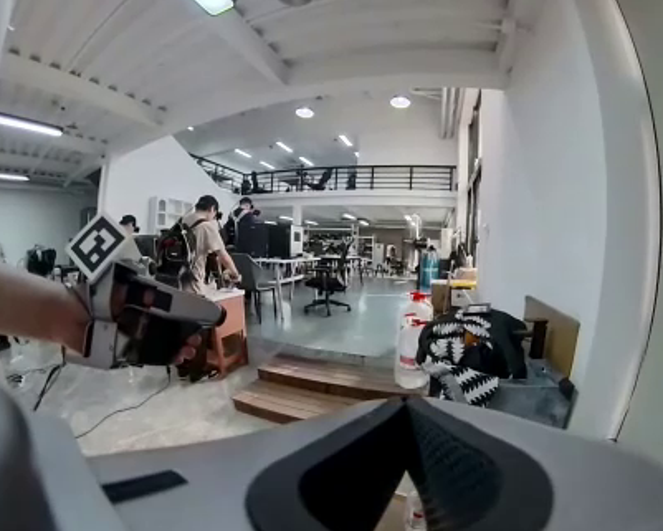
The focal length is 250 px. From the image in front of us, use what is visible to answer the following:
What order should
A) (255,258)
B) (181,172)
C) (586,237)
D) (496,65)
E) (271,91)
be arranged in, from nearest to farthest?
(586,237) → (496,65) → (271,91) → (255,258) → (181,172)

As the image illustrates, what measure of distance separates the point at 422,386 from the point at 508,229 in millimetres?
1384

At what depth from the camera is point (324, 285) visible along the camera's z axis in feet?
12.03

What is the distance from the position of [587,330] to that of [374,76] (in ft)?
7.32

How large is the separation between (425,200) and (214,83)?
162.17 inches

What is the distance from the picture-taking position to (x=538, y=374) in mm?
639

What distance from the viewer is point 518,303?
1.24m

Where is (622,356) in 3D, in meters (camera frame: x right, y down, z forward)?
(0.933, 0.305, 0.433)

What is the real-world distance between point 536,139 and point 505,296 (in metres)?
1.13

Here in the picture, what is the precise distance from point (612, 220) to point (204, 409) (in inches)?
105.03

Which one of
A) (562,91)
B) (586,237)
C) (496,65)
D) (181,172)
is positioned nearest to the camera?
(586,237)

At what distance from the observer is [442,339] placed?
846 mm

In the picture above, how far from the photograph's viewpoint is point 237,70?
221.0 cm

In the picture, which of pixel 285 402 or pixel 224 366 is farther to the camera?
pixel 224 366

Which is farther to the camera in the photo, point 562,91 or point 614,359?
point 562,91

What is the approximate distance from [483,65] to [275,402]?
3.07 m

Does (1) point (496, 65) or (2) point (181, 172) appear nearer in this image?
(1) point (496, 65)

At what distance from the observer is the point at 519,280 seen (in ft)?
4.12

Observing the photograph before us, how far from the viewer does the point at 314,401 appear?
1.78 m

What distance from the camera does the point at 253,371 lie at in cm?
247.6

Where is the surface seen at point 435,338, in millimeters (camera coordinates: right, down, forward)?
(402, 292, 902)

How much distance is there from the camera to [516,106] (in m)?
1.27

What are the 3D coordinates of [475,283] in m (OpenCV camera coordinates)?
(1.754, 0.218, 2.722)
